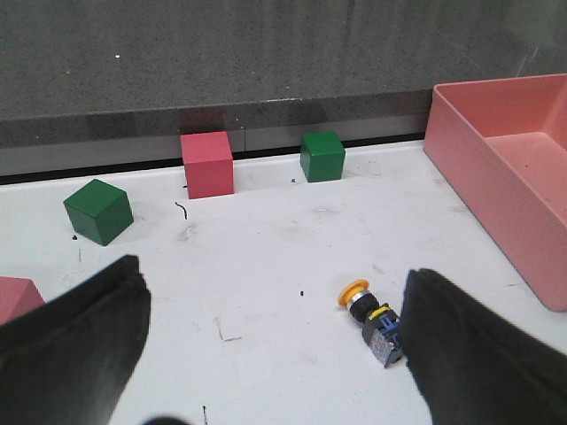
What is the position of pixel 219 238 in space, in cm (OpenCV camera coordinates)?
(-7.7, 5.4, 51.4)

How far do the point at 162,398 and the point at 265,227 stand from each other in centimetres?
22.0

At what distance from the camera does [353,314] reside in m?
0.424

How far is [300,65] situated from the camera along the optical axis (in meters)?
0.644

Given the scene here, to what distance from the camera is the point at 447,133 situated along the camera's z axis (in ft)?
1.916

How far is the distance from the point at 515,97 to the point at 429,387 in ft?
2.150

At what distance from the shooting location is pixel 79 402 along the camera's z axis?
80mm

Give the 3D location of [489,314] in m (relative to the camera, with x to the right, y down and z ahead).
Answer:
(0.040, 0.024, 0.085)

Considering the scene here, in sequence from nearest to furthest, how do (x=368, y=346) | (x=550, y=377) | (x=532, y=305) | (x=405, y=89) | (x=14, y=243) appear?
(x=550, y=377) → (x=368, y=346) → (x=532, y=305) → (x=14, y=243) → (x=405, y=89)

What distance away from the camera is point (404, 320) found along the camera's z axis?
0.365 feet

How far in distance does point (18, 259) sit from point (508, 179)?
0.543 metres

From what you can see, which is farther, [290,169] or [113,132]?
[290,169]

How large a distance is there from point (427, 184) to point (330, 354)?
0.972 feet

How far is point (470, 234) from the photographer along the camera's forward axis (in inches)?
21.14

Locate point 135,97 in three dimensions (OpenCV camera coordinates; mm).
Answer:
(-189, -121, 557)

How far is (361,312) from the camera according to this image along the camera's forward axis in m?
0.418

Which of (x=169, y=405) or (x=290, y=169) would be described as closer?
(x=169, y=405)

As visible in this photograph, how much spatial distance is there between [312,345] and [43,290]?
0.280 metres

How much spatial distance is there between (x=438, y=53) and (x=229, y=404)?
59.7 cm

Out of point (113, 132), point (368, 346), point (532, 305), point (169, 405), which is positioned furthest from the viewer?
point (113, 132)

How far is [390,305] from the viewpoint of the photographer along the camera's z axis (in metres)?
0.456

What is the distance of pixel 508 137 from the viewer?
2.269 feet

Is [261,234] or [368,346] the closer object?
[368,346]
